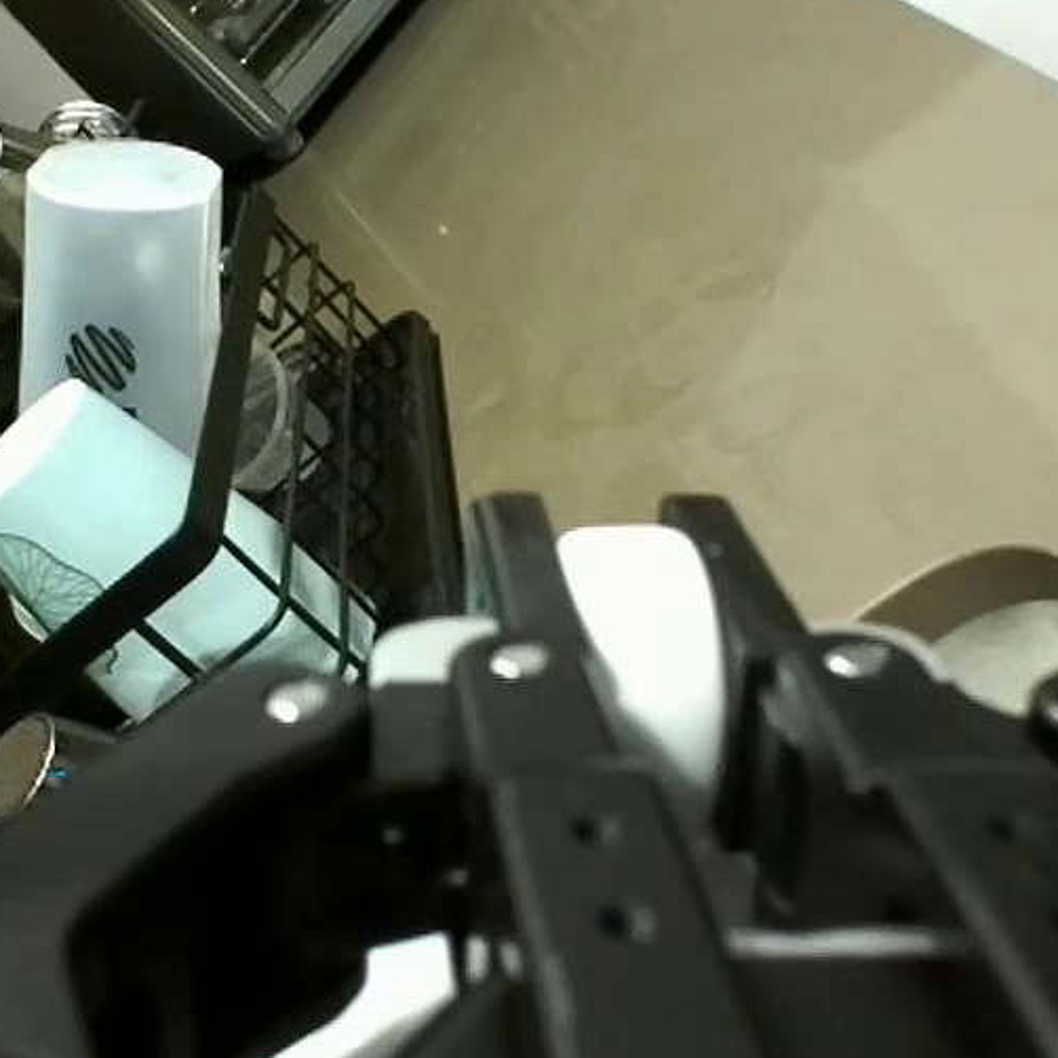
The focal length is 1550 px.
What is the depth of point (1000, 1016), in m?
0.085
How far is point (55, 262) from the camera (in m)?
0.537
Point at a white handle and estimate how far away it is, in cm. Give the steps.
Location: (648, 616)
Edges: (618, 526), (714, 789)
Size in pixels = sqrt((714 - 618)**2 + (789 - 526)**2) = 280 px
True size ~ 2.8 cm
Depth = focal length * true size / size in pixels = 1550 * 2.8 / 280 = 15.5 cm
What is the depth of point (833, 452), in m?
0.455
